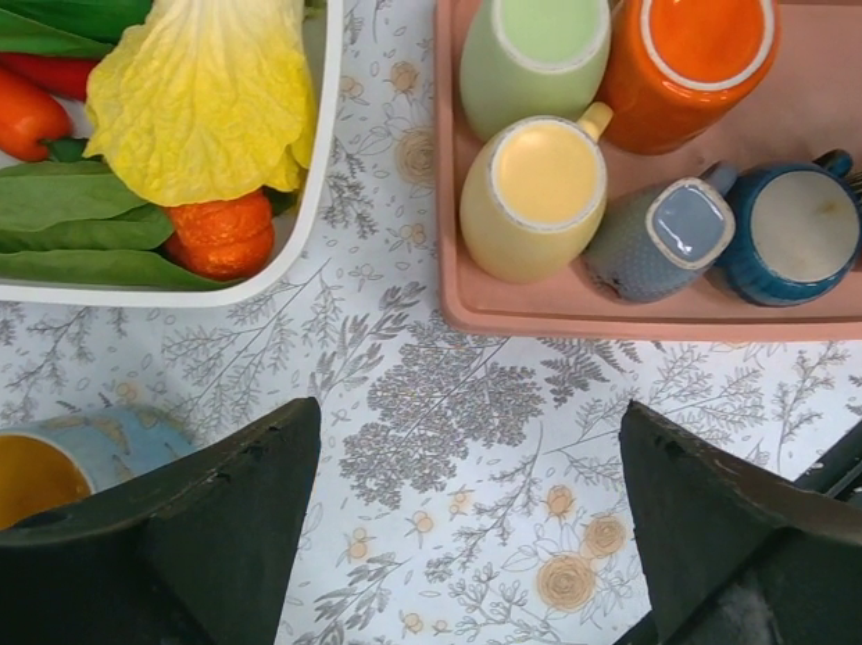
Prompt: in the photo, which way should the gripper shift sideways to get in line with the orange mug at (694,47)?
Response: right

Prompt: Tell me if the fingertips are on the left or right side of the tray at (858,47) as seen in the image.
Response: left

